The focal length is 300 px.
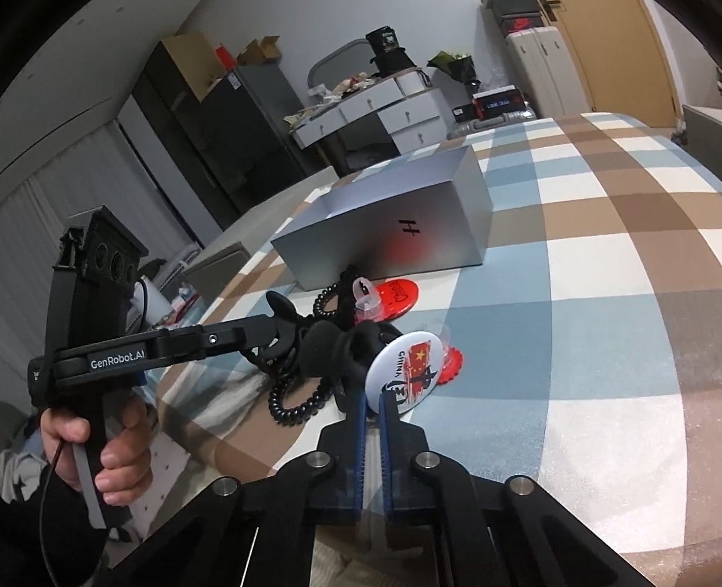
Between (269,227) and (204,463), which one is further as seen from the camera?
(269,227)

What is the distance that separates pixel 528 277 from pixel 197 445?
0.880ft

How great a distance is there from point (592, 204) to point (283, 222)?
1.861 ft

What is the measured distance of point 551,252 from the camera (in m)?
0.172

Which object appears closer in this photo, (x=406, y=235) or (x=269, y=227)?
(x=406, y=235)

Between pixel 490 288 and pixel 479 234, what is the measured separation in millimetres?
46

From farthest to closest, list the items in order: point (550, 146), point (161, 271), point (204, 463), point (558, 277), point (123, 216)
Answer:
point (123, 216), point (161, 271), point (550, 146), point (204, 463), point (558, 277)

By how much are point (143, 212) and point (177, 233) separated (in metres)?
0.504

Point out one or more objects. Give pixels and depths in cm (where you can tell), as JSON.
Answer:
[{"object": "white round badge", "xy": [405, 369], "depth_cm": 12.5}, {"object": "red badge", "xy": [399, 292], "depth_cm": 21.2}, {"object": "small red ring", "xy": [451, 360]}]

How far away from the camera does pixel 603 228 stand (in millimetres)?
160

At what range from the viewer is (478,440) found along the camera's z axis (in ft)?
0.354

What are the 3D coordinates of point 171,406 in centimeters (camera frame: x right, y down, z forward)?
(-21.3, 11.9, 27.1)

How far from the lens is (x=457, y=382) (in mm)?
137

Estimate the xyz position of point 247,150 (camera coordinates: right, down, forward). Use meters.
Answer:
(-0.871, -1.108, 2.030)

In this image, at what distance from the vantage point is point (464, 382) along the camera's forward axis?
0.135m

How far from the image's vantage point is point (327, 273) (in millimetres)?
277

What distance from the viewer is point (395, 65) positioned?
1.382m

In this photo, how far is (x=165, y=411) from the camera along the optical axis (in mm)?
267
